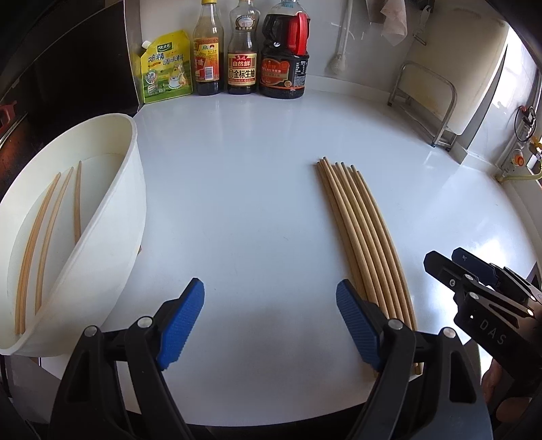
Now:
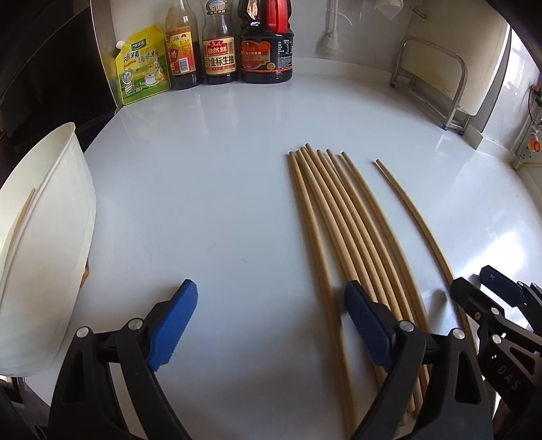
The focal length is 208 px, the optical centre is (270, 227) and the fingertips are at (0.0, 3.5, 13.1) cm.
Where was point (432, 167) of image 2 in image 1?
[419, 178]
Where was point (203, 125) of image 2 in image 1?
[223, 130]
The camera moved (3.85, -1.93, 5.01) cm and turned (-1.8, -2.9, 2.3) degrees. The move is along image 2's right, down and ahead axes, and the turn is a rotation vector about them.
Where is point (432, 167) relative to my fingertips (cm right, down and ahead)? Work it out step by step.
Same point in image 1: (419, 178)
Lens distortion: too large to triangulate
Estimated depth ~ 19.5 cm
Right of the camera ~ 20.4 cm
Down from the camera ~ -7.6 cm
From the fingertips = (right, down, depth) - fingertips = (20.4, -7.6, 19.5) - (0.0, 3.5, 13.1) = (20.4, -11.1, 6.4) cm
If I closed now, would that point be between the fingertips? no
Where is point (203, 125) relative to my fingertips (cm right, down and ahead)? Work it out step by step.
Same point in image 1: (223, 130)
Lens distortion: too large to triangulate
Estimated depth ~ 22.8 cm
Right of the camera ~ -8.5 cm
Down from the camera ~ -12.8 cm
From the fingertips = (right, down, depth) - fingertips = (-8.5, -12.8, 22.8) - (0.0, 3.5, 13.1) = (-8.5, -16.3, 9.7) cm
If I closed now, would that point be between the fingertips? no
